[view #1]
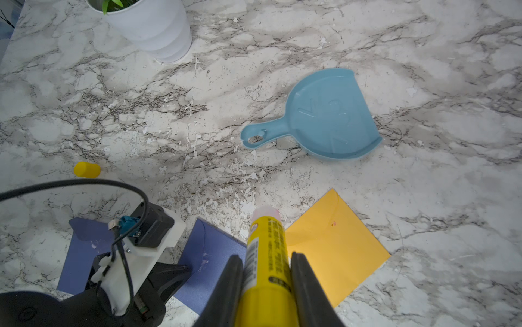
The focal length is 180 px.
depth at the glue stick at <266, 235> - 0.10 meters
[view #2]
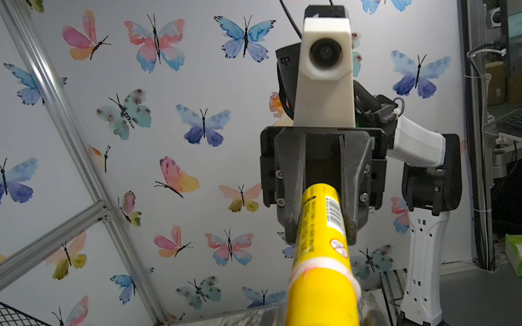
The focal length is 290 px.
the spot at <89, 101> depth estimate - 0.84 meters
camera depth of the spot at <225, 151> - 0.81 meters
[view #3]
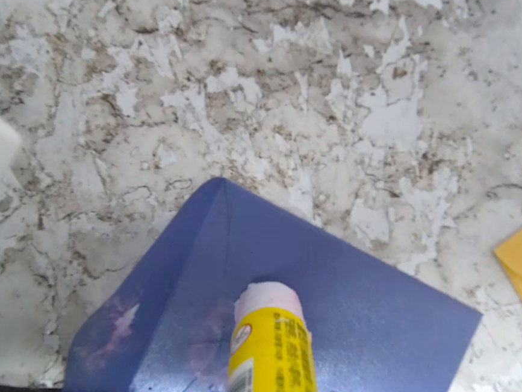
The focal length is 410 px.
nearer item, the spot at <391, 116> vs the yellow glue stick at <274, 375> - the yellow glue stick at <274, 375>
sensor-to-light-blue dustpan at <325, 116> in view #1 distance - 0.30 meters
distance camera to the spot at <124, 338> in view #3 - 0.14 meters
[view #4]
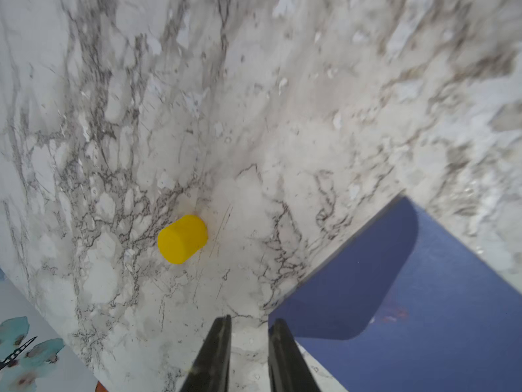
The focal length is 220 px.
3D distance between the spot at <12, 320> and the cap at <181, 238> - 0.51 meters
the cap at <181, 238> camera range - 0.14 meters
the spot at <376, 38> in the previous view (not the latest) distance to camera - 0.15 meters
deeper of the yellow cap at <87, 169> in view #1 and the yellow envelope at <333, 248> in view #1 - the yellow cap
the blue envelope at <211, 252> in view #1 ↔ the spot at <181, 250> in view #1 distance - 0.05 meters
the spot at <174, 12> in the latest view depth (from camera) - 0.13 meters
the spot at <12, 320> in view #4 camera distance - 0.38 meters
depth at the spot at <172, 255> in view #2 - 0.96 meters
